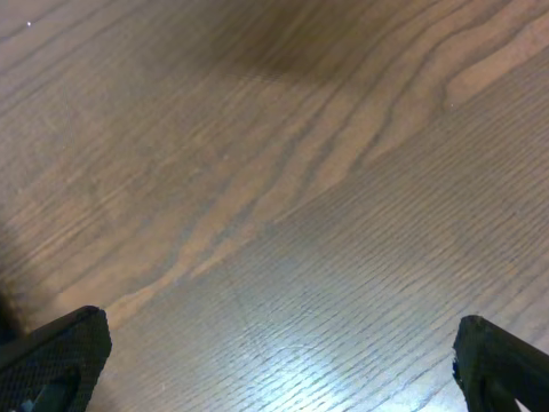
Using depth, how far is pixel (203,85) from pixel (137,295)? Around 165 millimetres
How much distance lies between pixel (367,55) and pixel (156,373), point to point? Around 281 millimetres
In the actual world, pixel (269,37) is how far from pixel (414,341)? Around 241 millimetres
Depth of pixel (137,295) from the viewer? Around 282 millimetres
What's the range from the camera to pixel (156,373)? Around 281 millimetres
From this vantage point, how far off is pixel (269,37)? Around 269 millimetres
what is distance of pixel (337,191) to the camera Around 264 millimetres
